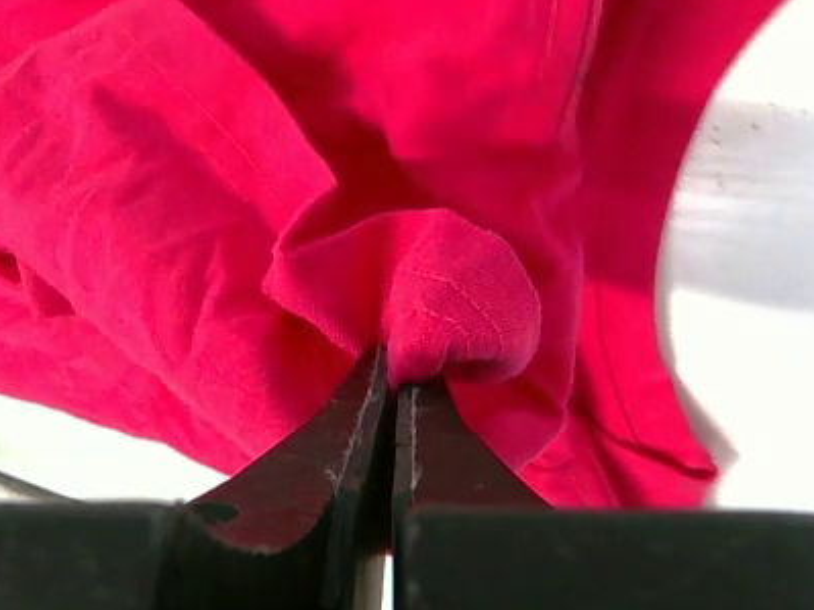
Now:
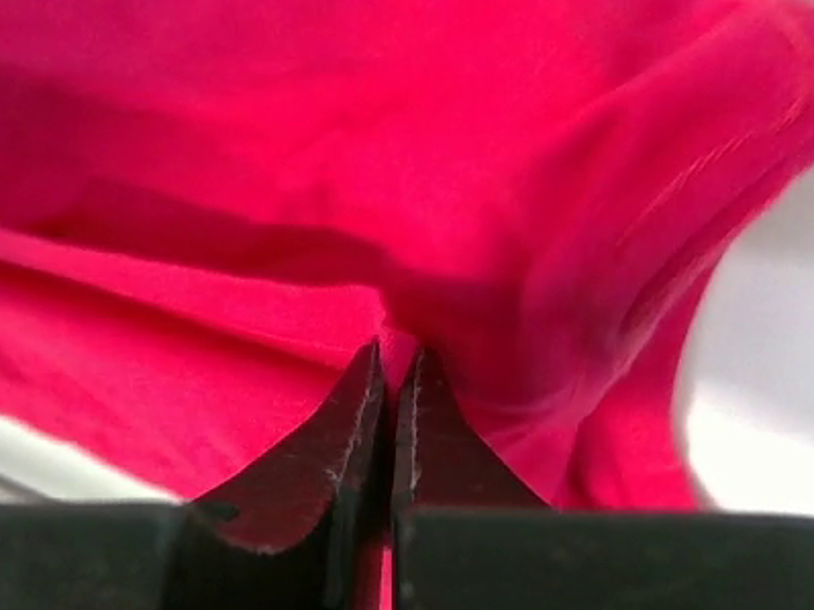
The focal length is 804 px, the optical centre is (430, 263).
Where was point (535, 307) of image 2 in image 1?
[549, 218]
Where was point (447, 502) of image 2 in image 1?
on the gripper
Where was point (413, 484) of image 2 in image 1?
on the gripper
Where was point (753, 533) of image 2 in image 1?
on the gripper
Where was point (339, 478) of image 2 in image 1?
on the gripper
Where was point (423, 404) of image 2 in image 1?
on the gripper
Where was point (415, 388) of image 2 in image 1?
on the gripper
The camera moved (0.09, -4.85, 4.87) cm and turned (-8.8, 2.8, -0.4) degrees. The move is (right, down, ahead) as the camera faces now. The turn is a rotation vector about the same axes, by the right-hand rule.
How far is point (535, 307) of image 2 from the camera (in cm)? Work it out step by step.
Match in image 1: (549, 218)
Lens distortion: small
Without the rotation = (549, 218) rotated by (8.8, -2.8, 0.4) degrees = (512, 93)
Shift in y = 93 − 307 = -214 px
Pixels from centre = 93 − 263 = -170 px
Depth = (focal length × move down − pixels from centre × move ahead) ÷ shift = (804 × (-4.85) − (-170) × 4.87) ÷ (-214) = (-3899.4 − (-827.9)) ÷ (-214) = -3071.5 ÷ (-214) = 14.4 cm
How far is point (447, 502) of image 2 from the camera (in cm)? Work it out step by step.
Match in image 1: it moves with the camera, so can't triangulate
Estimated depth ≈ 7.8 cm
